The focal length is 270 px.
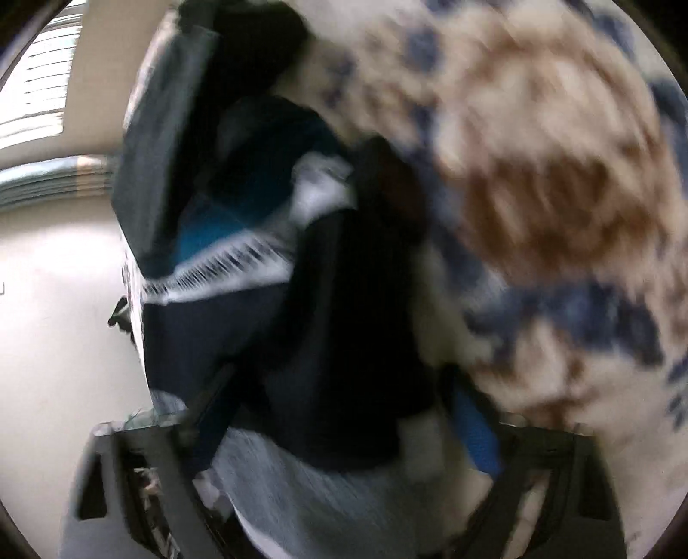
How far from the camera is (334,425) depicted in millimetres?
89

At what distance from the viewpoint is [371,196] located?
9.7cm

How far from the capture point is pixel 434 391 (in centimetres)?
9.9

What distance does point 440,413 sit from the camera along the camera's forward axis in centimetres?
9.8

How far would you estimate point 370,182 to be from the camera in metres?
0.098

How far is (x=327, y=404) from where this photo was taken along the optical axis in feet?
0.289

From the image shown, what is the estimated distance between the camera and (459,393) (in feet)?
0.271

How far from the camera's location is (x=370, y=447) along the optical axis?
0.301ft

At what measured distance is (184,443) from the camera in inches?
2.38
